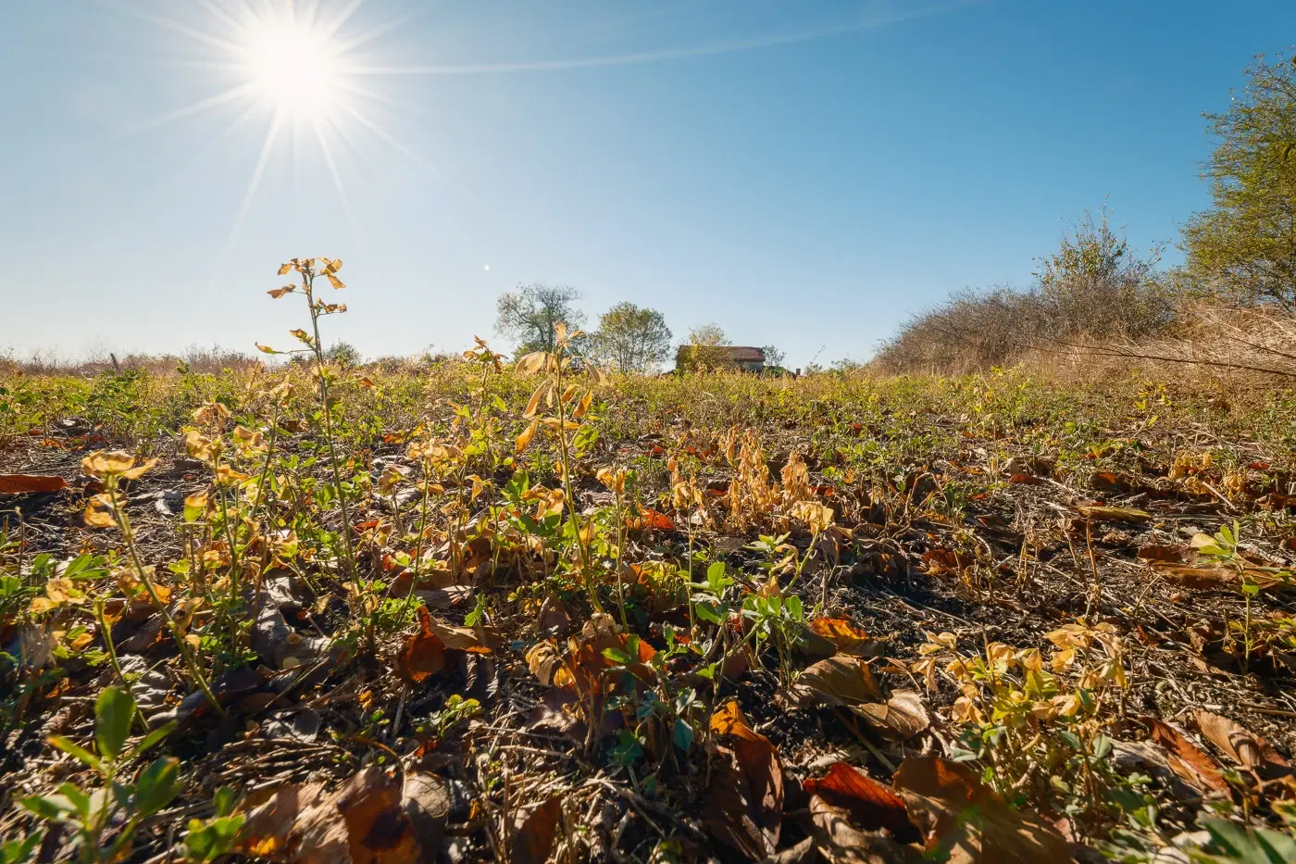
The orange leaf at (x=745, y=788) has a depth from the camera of 39 cm.
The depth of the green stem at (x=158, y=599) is 44 cm.
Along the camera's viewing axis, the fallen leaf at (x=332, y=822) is 35 cm out.
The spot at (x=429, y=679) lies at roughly 50 cm from the camera.
